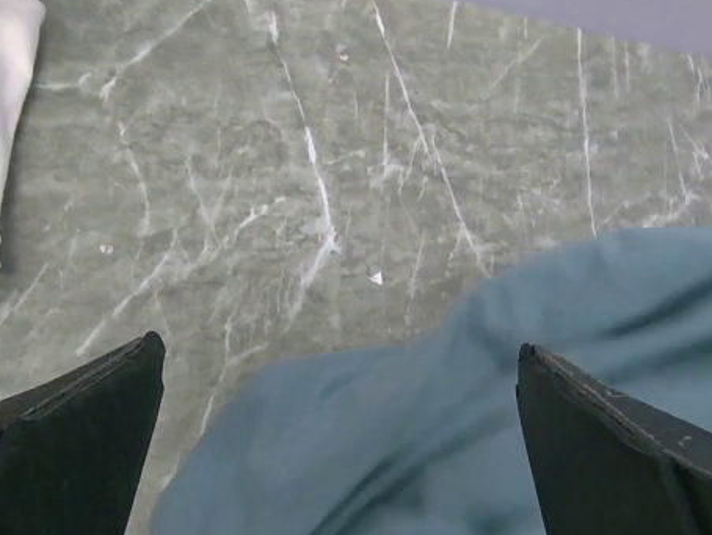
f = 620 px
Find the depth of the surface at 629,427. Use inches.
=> ~3.6 in
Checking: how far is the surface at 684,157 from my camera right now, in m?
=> ~0.617 m
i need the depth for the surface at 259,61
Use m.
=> ~0.472 m
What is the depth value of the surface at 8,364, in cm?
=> ~32.7 cm
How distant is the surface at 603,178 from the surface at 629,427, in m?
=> ~0.516 m
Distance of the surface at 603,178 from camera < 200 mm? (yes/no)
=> no
